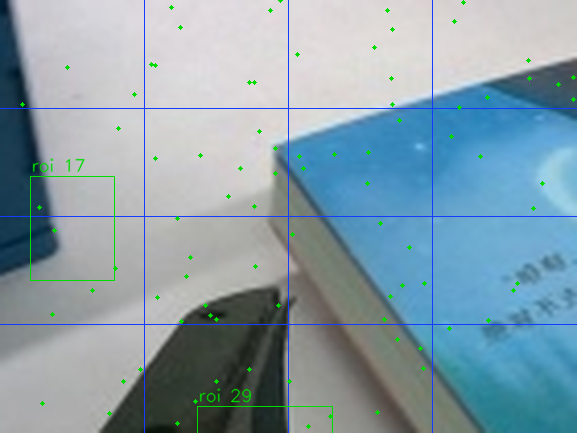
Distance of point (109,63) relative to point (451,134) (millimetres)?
Around 106 mm, point to point.

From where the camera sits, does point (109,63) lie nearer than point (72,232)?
No.

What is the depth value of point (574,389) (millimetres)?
Approximately 140 mm.

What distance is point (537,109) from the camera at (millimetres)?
Around 189 mm.

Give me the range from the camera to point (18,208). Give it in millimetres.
It's 188 mm away.

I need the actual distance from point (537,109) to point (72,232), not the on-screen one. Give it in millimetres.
I'd say 105 mm.

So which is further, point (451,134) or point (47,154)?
I think point (47,154).

